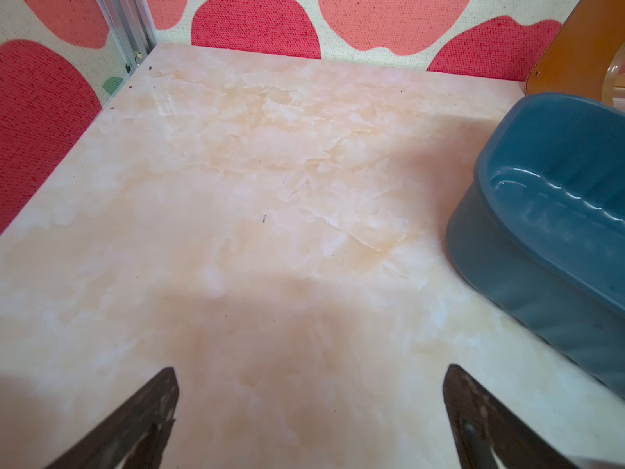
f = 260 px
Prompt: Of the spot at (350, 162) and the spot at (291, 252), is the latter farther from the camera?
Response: No

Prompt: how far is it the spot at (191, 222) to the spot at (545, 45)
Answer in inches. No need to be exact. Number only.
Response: 18

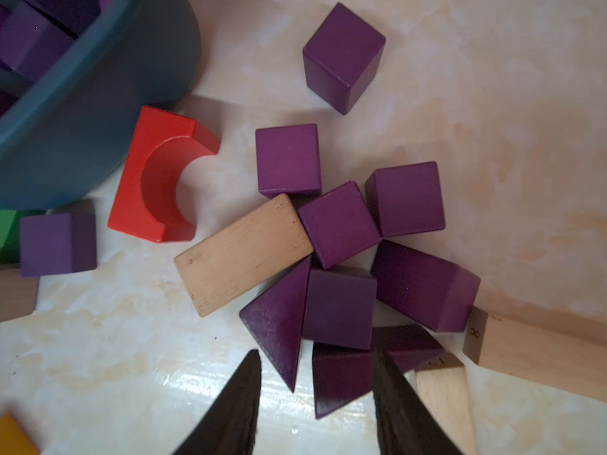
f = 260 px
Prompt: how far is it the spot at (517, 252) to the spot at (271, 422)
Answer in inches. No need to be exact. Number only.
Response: 6

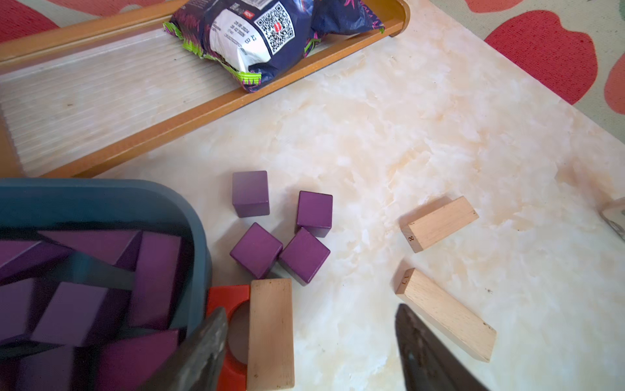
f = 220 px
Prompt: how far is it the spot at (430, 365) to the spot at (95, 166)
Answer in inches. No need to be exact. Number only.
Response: 10

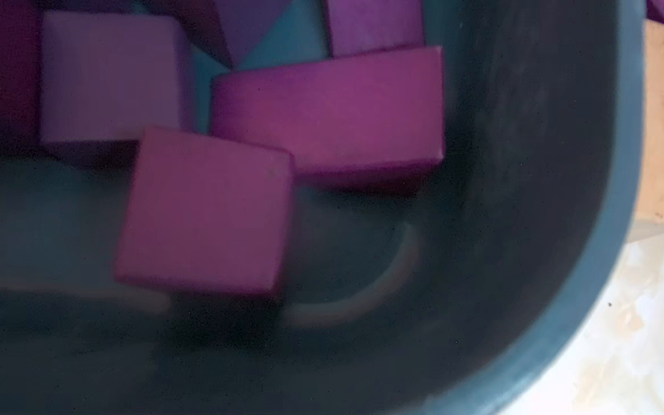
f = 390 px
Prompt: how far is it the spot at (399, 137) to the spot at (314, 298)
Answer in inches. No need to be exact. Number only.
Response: 2

